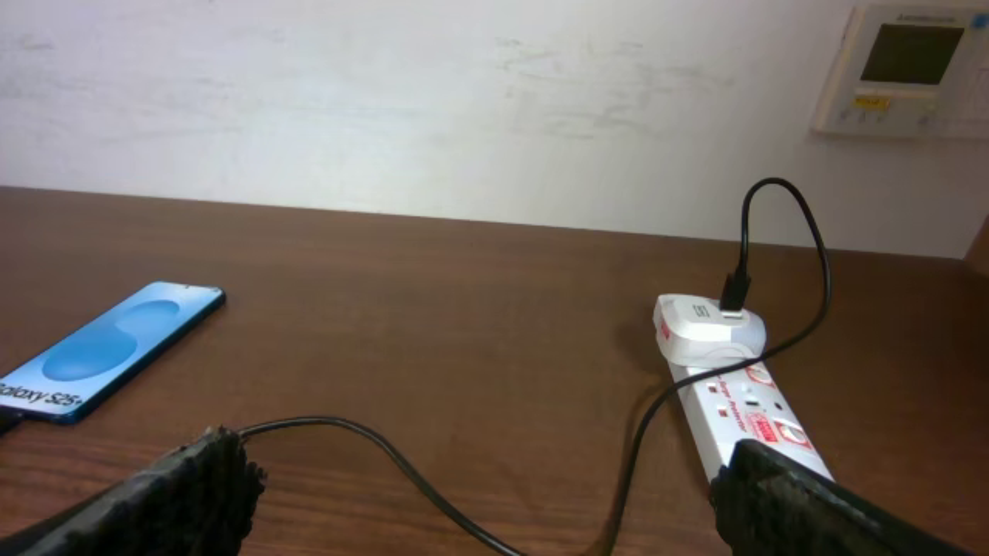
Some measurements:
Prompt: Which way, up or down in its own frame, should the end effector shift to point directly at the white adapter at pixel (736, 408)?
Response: down

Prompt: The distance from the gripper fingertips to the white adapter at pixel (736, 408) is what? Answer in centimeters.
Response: 27.8

